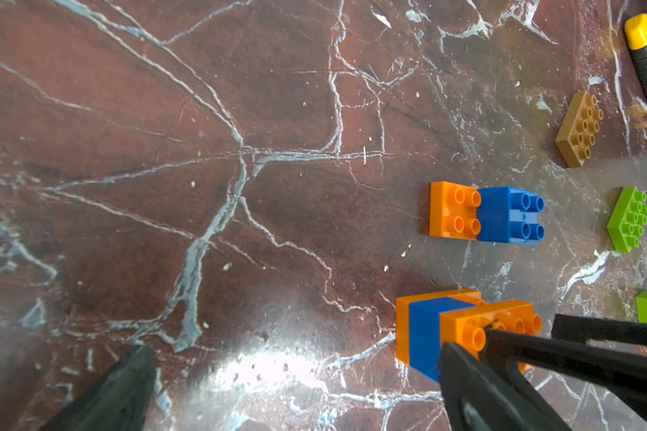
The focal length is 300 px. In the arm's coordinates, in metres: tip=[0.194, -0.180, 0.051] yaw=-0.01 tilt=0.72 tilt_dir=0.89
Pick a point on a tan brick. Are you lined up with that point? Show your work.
Tan brick: at (580, 130)
Where the gripper would land if lowered straight down: (250, 317)
Offset right in the picture ≈ 0.298 m
Offset up in the picture ≈ 0.112 m
Picture right, in the arm's axes = (cos(yaw), sin(yaw)) = (cos(-0.01), sin(-0.01)) = (1.000, -0.010)
Picture up, in the arm's axes = (-sin(yaw), cos(yaw)) = (0.010, 1.000)
Move = offset right × picture right + offset up × picture up = 0.298 × (1.000, -0.010) + 0.112 × (0.010, 1.000) = (0.299, 0.109) m
New position = tip + move = (0.194, -0.180) + (0.299, 0.109) = (0.493, -0.071) m
Distance to move = √(0.299² + 0.109²) = 0.318 m
Lined up (within 0.02 m)? 0.318 ≥ 0.02, so no
